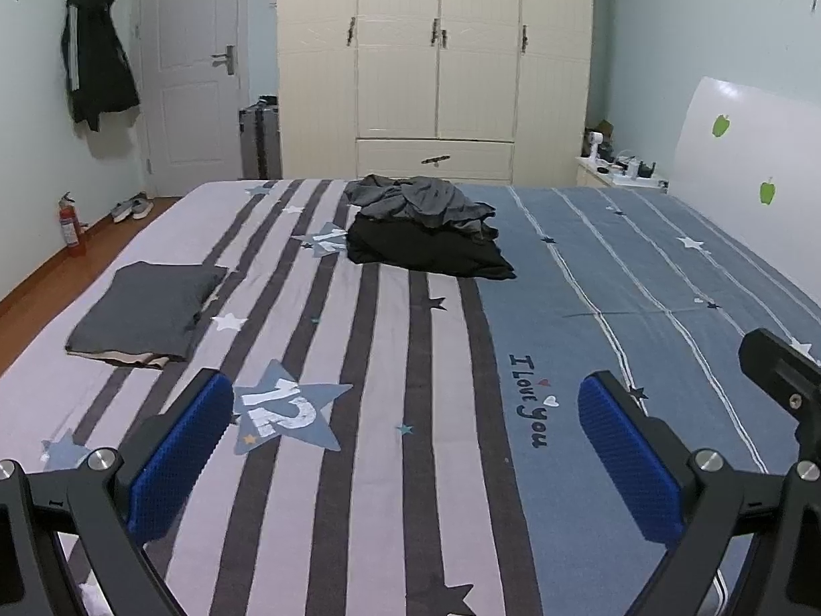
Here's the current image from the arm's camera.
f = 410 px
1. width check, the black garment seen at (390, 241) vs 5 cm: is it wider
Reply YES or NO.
YES.
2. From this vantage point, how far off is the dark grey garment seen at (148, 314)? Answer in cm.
Approximately 67.4 cm.
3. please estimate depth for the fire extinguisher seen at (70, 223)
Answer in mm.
Approximately 1753 mm.
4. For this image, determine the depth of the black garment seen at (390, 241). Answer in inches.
Approximately 36.2 in.
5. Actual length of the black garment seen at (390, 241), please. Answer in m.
Approximately 0.362 m.
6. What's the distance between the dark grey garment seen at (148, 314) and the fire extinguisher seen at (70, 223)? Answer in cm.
Approximately 179.7 cm.
